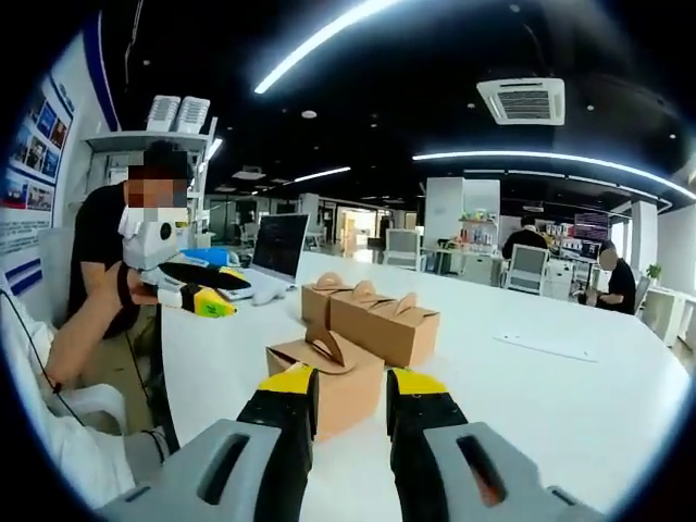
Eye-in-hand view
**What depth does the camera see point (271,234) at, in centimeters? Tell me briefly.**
In this image, the depth of point (271,234) is roughly 90.6 centimeters.

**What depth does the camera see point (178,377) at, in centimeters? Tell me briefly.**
In this image, the depth of point (178,377) is roughly 23.5 centimeters.

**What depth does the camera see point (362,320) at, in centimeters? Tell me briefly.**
In this image, the depth of point (362,320) is roughly 39.5 centimeters.

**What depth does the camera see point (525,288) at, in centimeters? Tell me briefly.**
In this image, the depth of point (525,288) is roughly 202.0 centimeters.

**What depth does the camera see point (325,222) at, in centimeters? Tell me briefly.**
In this image, the depth of point (325,222) is roughly 535.0 centimeters.

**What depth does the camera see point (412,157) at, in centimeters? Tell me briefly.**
In this image, the depth of point (412,157) is roughly 422.2 centimeters.

